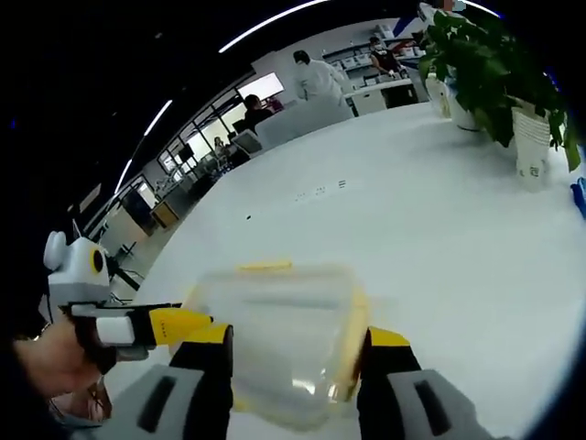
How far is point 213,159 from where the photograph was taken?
4.87 metres

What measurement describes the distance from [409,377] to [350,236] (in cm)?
19.6

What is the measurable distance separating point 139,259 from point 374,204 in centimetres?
550.0

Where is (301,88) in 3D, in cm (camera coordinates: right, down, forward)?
(7.7, -165.8, 170.5)

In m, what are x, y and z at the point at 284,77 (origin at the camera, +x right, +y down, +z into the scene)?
(-0.254, -3.816, 3.483)

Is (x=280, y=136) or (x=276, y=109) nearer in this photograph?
(x=280, y=136)

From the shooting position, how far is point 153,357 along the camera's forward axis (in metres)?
0.23

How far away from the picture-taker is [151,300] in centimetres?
38.5

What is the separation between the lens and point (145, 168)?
4.66m

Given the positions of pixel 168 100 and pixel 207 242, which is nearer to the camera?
pixel 207 242

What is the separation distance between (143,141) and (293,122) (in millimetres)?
5551

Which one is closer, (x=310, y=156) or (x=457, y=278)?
(x=457, y=278)

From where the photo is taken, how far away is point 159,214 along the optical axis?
4.34 m

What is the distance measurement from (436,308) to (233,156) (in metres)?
4.73

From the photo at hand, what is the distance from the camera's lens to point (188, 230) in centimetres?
60.9

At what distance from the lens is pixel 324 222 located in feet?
0.92

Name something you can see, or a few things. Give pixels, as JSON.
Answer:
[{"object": "container", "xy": [275, 339]}, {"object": "latch", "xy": [359, 321]}]

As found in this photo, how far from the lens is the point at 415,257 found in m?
0.17
